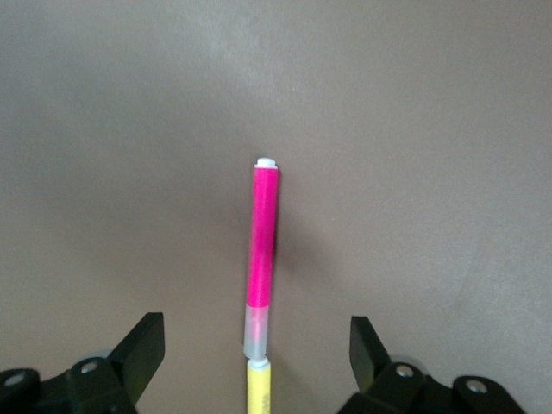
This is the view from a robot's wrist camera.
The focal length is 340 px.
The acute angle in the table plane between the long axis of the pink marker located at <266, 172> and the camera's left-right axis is 86°.
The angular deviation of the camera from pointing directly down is 11°.
